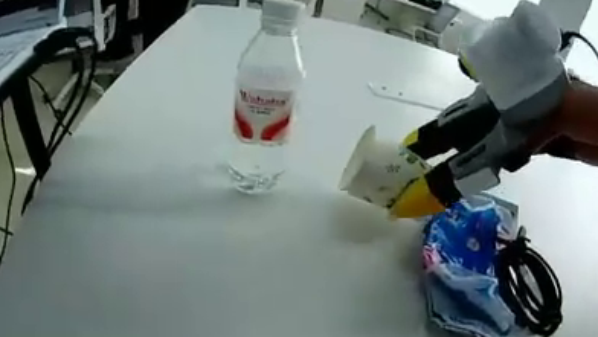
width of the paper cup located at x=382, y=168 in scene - 5 centimetres
